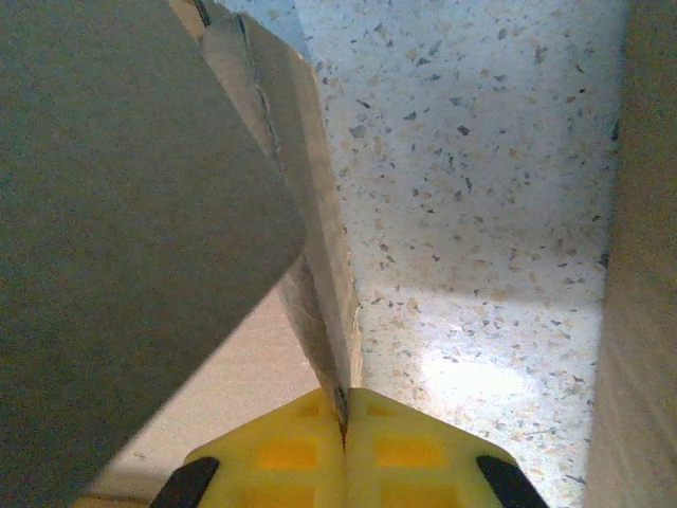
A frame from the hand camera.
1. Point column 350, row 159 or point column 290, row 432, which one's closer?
Point column 290, row 432
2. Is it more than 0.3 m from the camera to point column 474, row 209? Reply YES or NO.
NO
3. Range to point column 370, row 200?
0.117 m
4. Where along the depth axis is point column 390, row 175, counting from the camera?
0.113 m
